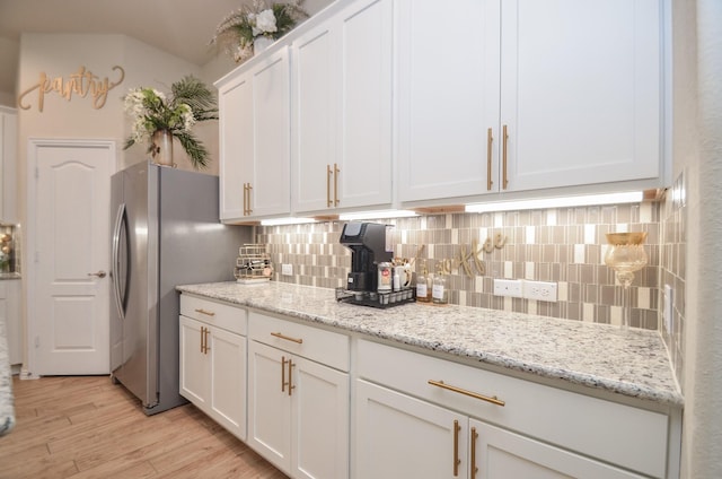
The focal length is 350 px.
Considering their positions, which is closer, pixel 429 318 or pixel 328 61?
pixel 429 318

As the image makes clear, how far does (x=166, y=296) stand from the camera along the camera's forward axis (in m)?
2.45

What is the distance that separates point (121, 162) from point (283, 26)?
6.77 ft

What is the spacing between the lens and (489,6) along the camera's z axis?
4.32 ft

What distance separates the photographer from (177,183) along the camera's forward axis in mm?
2504

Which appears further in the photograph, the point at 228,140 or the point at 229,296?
the point at 228,140

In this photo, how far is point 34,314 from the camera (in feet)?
10.3

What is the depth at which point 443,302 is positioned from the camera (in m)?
1.71

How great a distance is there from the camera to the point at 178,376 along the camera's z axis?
250 cm

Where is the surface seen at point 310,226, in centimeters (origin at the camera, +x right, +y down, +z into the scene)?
(-37, -9, 252)

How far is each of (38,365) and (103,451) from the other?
1.84m

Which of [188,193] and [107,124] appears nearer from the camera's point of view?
[188,193]

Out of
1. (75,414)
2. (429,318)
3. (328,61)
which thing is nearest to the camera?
(429,318)

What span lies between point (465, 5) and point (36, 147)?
3.79 m

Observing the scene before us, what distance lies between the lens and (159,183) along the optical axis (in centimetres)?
242

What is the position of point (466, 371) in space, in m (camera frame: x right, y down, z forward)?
(0.32, 0.40, 1.05)

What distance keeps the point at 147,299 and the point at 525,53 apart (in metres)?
2.59

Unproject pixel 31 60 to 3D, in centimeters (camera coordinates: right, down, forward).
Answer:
(-301, -163, 315)

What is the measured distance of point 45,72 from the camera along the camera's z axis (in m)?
3.15

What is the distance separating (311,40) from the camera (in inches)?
77.7

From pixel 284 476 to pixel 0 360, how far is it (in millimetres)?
1445

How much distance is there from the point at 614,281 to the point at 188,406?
2770 millimetres

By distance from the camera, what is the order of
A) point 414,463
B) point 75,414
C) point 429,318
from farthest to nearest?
point 75,414, point 429,318, point 414,463
